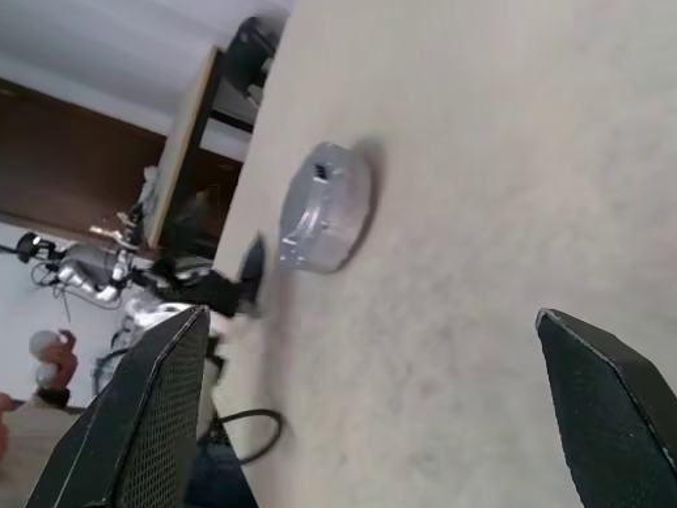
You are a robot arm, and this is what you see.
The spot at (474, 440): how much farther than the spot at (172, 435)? Approx. 11.7 cm
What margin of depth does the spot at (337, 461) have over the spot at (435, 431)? Approx. 6.8 cm
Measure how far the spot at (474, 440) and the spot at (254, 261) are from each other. Approx. 36.0 cm
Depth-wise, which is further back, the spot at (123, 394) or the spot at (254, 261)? The spot at (254, 261)
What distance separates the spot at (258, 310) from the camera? Approx. 47.9 cm
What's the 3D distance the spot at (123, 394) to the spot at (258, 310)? Approx. 41.0 cm
